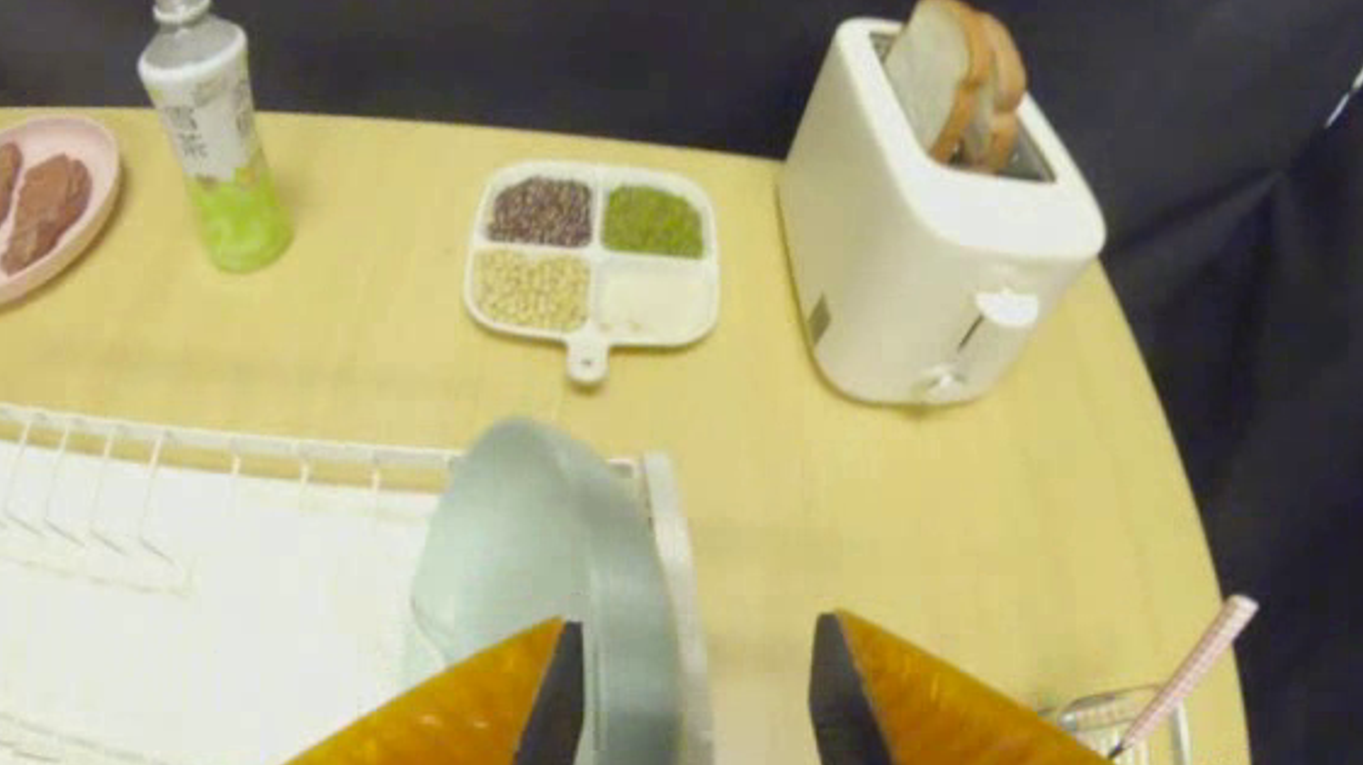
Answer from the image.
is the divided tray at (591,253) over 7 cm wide yes
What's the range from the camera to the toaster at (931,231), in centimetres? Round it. 38 cm
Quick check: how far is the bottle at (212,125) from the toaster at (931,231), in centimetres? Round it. 40 cm
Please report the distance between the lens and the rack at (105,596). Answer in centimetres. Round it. 29 cm
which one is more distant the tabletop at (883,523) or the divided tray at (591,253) the divided tray
